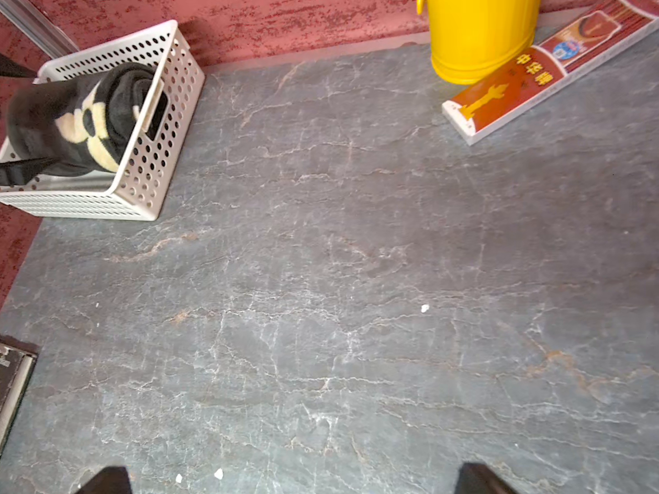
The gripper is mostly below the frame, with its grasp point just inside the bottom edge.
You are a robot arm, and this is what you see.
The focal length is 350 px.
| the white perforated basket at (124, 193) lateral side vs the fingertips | Left. |
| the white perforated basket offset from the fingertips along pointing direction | 15.1 in. |
